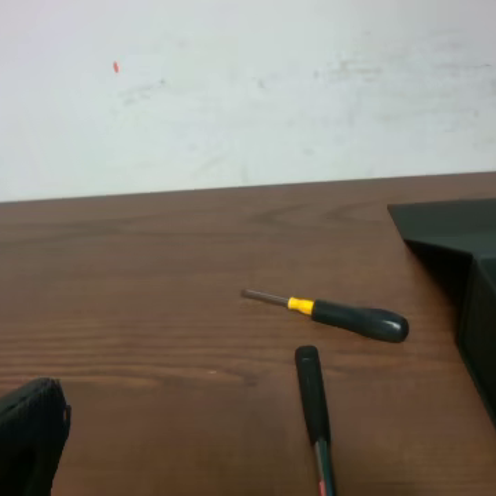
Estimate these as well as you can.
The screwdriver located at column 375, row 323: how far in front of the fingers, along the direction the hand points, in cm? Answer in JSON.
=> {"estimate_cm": 21.4}
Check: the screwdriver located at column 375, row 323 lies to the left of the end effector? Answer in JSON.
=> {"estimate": false}
